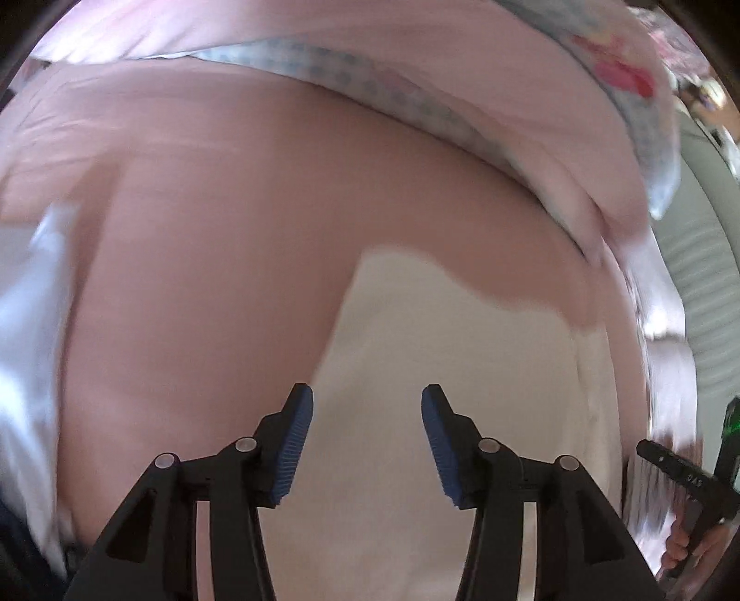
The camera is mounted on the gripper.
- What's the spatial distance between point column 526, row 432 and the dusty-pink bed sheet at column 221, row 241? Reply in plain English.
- Best guess: 9.7 in.
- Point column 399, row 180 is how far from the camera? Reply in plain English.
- Point column 399, row 180 sits about 8.2 in away.
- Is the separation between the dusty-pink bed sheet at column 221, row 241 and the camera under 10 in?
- Yes.
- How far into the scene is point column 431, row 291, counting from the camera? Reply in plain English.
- 7.3 in.
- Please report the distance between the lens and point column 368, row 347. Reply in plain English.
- Depth: 6.2 in.
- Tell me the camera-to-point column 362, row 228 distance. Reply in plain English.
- Roughly 7.1 in.
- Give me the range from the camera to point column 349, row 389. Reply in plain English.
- Around 5.8 in.
